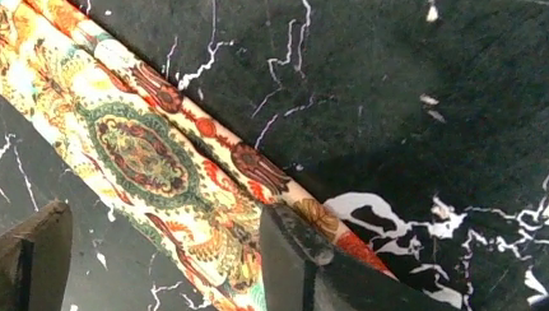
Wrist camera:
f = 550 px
So how far away from us is the spot at (455,273) in this picture? A rough figure will do. Tell me briefly.
=> Close to 0.13m.
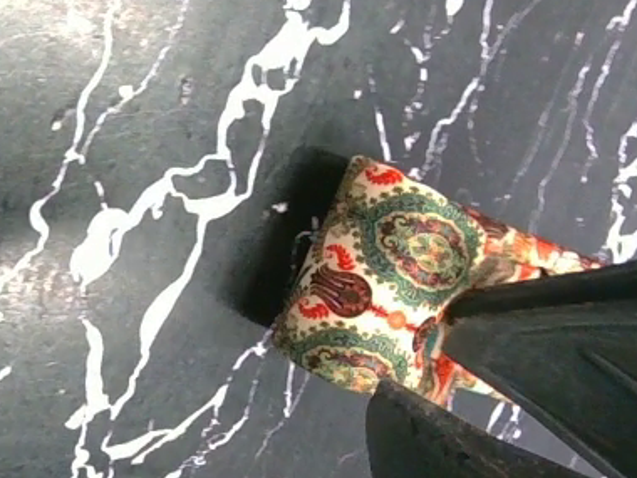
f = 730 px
So how far away from us is the spot at (233,153) in this picture? A rough figure will do. Tell me briefly.
=> Close to 0.20m.
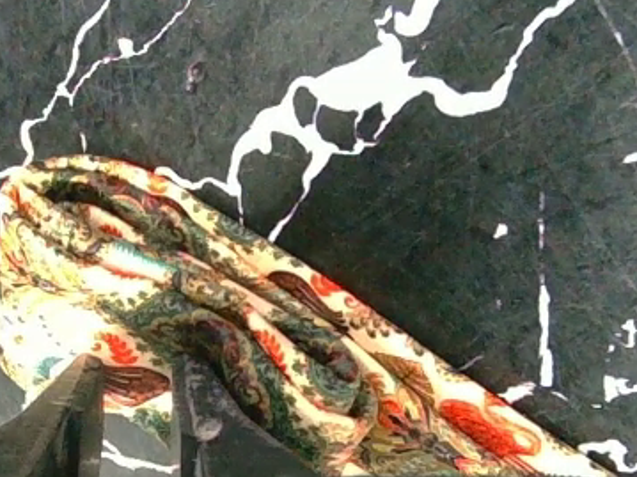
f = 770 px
So how far away from us is the spot at (520,32) in this picture? A rough figure will do. Tell me briefly.
=> Close to 0.11m.
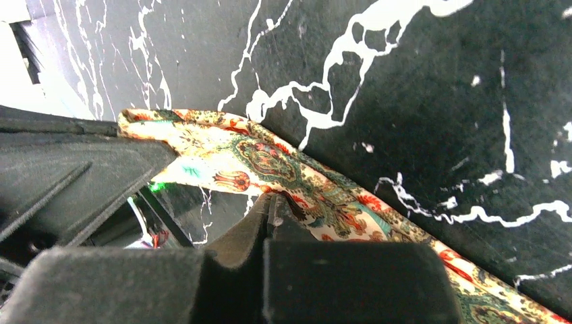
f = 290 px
So how far away from us is the spot at (225,168) in this picture? A rough figure will do. Tell me briefly.
=> Close to 0.14m.
